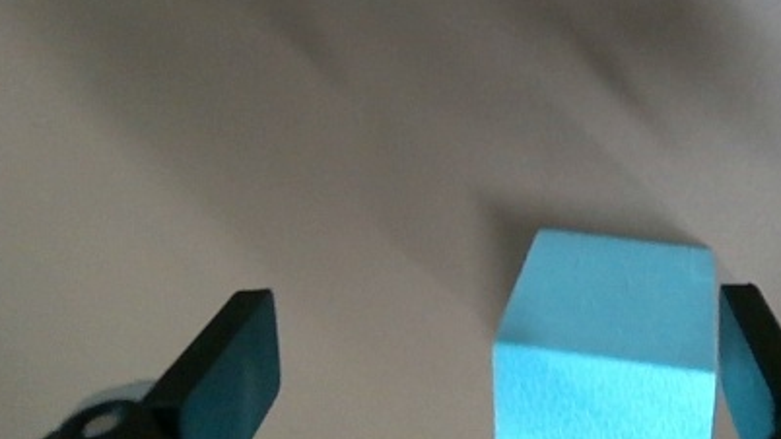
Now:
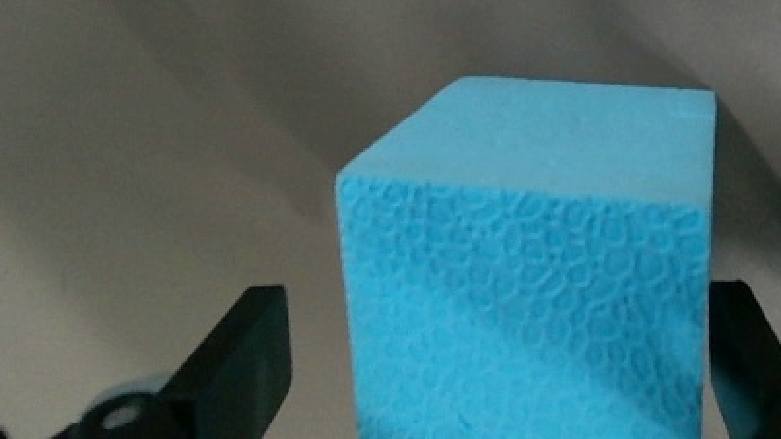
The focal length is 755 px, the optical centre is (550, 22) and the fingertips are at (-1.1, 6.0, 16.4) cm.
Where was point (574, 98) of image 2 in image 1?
[620, 258]
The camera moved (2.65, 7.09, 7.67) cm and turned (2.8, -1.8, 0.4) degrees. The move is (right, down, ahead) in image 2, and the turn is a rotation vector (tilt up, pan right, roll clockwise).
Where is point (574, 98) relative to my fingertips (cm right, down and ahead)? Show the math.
Match in image 1: (620, 258)
Lens distortion: small
Corrected for the turn = (620, 258) rotated by (-2.8, 1.8, -0.4) degrees = (647, 299)
Parallax in y = 299 − 98 = 201 px
Pixels from centre = 299 − 22 = 277 px
Depth = (focal length × move down − pixels from centre × move ahead) / parallax = (755 × 7.09 − 277 × 7.67) / 201 = (5352.95 − 2124.59) / 201 = 3228.36 / 201 = 16.1 cm
Right of the camera = (x − centre x) × depth / focal length = (574 − 550) × 16.1 / 755 = 0.5 cm
Down from the camera = (y − centre y) × depth / focal length = (98 − 22) × 16.1 / 755 = 1.6 cm
Offset = (right, down, depth) − fingertips = (0.5, 1.6, 16.1) − (-1.1, 6.0, 16.4) = (1.6, -4.4, -0.3) cm
Between the fingers? no
